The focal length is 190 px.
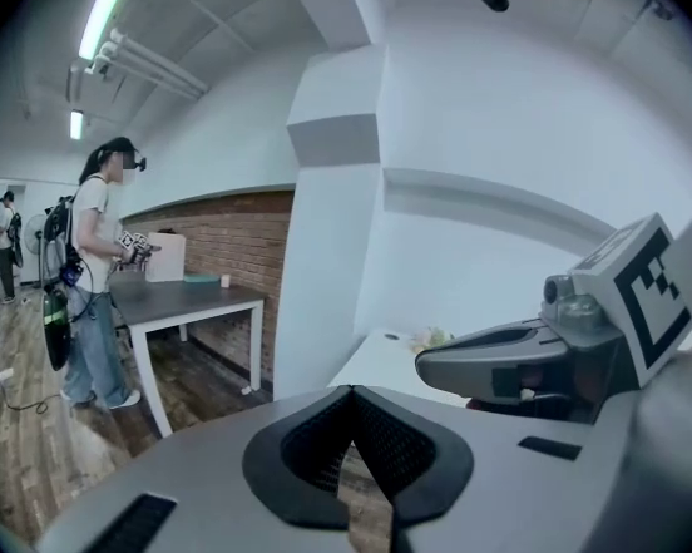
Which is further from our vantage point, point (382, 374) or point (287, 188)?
point (287, 188)

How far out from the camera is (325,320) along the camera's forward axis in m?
0.86

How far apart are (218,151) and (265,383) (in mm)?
1866

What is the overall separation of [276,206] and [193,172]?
1046 mm

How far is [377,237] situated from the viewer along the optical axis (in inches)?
34.83

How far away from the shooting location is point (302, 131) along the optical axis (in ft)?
2.42

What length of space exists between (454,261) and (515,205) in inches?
16.90

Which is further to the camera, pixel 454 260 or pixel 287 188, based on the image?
pixel 287 188

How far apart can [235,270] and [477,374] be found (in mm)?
1548

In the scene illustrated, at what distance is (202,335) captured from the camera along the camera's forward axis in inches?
60.13

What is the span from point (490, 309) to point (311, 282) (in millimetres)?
865

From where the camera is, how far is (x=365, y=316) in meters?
0.91

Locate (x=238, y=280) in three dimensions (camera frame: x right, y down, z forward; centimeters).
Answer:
(-80.1, 1.9, 131.5)

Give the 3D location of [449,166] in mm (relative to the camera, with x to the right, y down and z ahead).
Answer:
(428, -470, 683)

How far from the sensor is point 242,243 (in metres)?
1.30

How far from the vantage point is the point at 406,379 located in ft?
1.55

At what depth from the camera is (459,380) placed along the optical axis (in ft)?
0.33

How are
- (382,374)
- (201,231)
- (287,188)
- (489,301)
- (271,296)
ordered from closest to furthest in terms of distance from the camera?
1. (382,374)
2. (489,301)
3. (287,188)
4. (271,296)
5. (201,231)

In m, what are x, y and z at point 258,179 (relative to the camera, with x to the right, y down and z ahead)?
(-0.538, -0.606, 1.067)

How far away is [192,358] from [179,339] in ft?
1.48

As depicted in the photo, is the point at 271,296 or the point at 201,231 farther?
the point at 201,231

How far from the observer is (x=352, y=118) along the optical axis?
2.091 ft

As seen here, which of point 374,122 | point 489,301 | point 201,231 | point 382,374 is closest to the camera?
point 382,374
